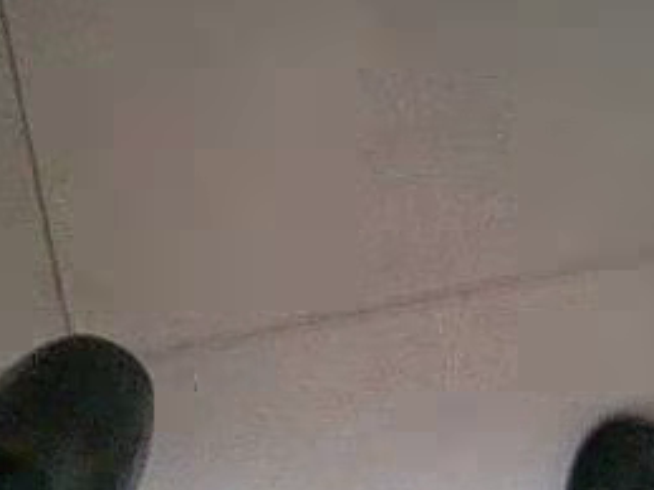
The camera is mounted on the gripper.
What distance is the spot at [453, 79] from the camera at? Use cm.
62.6
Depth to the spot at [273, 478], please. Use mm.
624
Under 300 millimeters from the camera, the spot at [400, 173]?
no
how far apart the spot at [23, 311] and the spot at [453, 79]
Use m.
0.296
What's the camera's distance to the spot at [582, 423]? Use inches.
24.3
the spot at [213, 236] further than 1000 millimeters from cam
no
